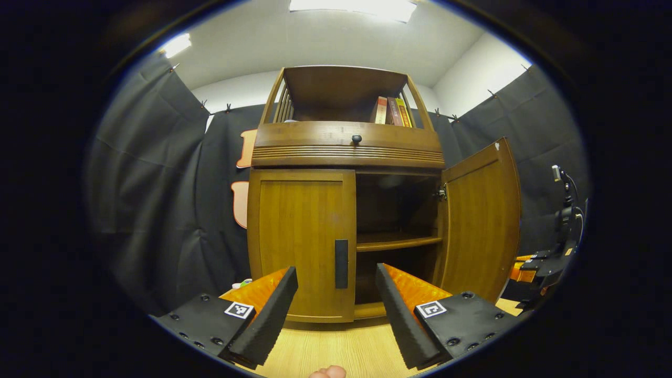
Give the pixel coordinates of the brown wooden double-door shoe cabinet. column 346, row 158
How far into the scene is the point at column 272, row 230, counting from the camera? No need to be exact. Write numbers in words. thirty-nine centimetres
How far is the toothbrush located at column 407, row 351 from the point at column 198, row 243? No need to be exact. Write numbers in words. toothbrush not visible
